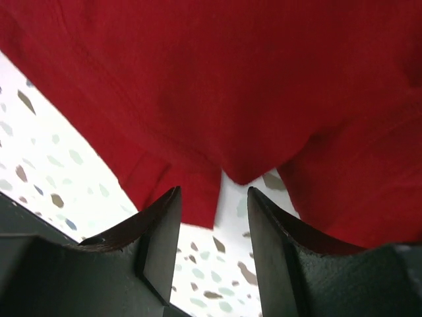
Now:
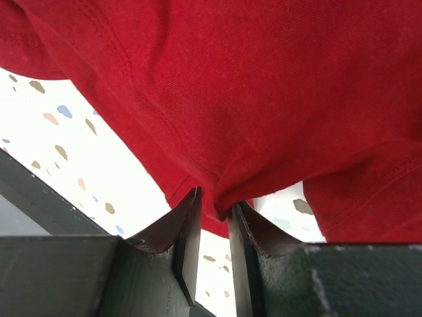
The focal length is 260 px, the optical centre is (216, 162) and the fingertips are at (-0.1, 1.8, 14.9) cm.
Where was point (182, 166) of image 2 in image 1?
[137, 140]
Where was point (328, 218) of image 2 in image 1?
[303, 190]
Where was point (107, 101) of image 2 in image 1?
[38, 64]
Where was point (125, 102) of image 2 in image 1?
[60, 60]
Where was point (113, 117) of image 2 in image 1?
[48, 84]
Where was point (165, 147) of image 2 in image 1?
[114, 118]
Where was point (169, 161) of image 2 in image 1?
[120, 136]
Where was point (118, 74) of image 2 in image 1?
[45, 19]
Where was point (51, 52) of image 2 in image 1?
out of view
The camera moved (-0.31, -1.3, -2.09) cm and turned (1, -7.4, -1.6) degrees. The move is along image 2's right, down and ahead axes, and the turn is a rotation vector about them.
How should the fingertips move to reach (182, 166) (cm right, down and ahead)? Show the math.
Same point in image 1: (137, 140)
Lens distortion: small
With the camera's turn undone = (137, 140) rotated by (-1, 7.4, 1.6) degrees = (173, 143)
Disparity in y = 143 − 166 = -23 px
Pixels from centre = 143 − 162 = -19 px
Depth = (focal length × move down − pixels from centre × move ahead) ÷ disparity = (260 × (-1.3) − (-19) × (-2.09)) ÷ (-23) = (-338 − 39.71) ÷ (-23) = -377.71 ÷ (-23) = 16.4 cm
Right of the camera = (x − centre x) × depth ÷ focal length = (182 − 216) × 16.4 ÷ 260 = -2.1 cm
Down from the camera = (y − centre y) × depth ÷ focal length = (166 − 162) × 16.4 ÷ 260 = 0.3 cm
From the fingertips = (right, down, depth) − fingertips = (-2.1, 0.3, 16.4) − (-0.1, 1.8, 14.9) = (-2.0, -1.5, 1.5) cm
Would closing now pinch that exact spot? no
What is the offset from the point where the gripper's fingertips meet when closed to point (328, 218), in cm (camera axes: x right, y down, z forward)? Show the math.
Same point in image 1: (303, 190)
Lens distortion: small
With the camera's turn undone = (303, 190) rotated by (-1, 7.4, 1.6) degrees = (342, 199)
Disparity in y = 199 − 218 = -19 px
Pixels from centre = 199 − 162 = 37 px
Depth = (focal length × move down − pixels from centre × move ahead) ÷ disparity = (260 × (-1.3) − 37 × (-2.09)) ÷ (-19) = (-338 − (-77.33)) ÷ (-19) = -260.67 ÷ (-19) = 13.7 cm
Right of the camera = (x − centre x) × depth ÷ focal length = (328 − 216) × 13.7 ÷ 260 = 5.9 cm
Down from the camera = (y − centre y) × depth ÷ focal length = (218 − 162) × 13.7 ÷ 260 = 3.0 cm
From the fingertips = (right, down, depth) − fingertips = (5.9, 3.0, 13.7) − (-0.1, 1.8, 14.9) = (6.0, 1.2, -1.2) cm
Would closing now pinch that exact spot? no
